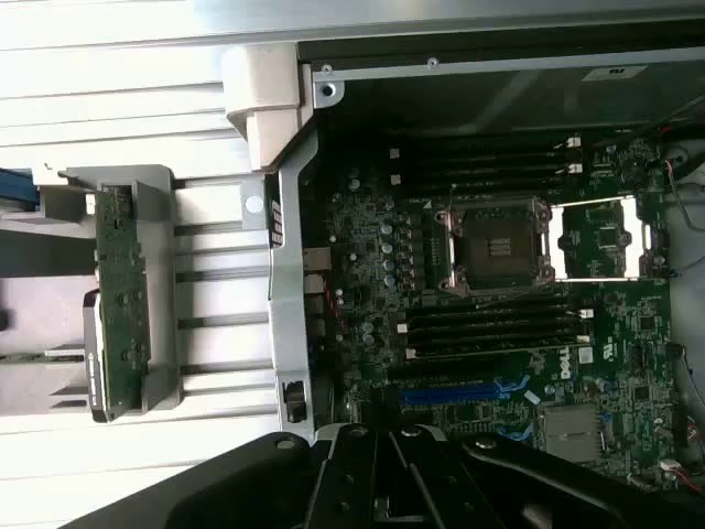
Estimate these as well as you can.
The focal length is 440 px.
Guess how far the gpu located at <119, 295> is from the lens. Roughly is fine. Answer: 31 cm.
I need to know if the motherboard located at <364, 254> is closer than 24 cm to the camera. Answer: Nope.
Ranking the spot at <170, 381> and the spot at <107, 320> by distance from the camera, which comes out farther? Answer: The spot at <170, 381>.
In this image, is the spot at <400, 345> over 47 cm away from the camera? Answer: Nope.
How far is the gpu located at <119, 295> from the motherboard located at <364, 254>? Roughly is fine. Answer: 18 cm.
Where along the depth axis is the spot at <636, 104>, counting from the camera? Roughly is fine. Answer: 30 cm.
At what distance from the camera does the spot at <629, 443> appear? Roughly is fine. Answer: 36 cm.
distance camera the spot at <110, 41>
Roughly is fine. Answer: 36 cm.
